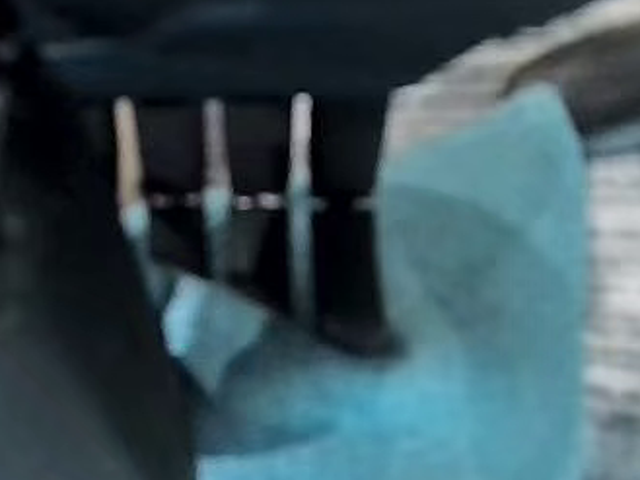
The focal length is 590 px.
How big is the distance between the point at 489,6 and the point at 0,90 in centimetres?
4.7

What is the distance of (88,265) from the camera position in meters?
0.064

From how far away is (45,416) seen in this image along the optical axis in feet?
0.216

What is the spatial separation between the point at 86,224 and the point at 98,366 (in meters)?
0.018

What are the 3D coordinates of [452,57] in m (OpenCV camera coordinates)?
(0.015, -0.021, 0.068)

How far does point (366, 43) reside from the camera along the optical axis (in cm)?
6.3

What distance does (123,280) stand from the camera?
0.070 metres

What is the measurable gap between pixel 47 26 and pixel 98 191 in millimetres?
20

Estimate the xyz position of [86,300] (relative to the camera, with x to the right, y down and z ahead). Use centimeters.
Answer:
(-2.7, 0.7, 6.4)

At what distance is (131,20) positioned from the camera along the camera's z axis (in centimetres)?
5.3

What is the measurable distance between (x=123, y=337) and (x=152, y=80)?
32 millimetres

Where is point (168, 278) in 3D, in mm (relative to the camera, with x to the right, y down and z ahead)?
(-34, 9, 130)

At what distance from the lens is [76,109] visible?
0.230 ft

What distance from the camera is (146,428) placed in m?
0.079

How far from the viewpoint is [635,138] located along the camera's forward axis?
16.57 inches

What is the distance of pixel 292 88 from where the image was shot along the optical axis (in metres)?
0.073

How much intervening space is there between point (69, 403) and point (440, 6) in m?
0.059
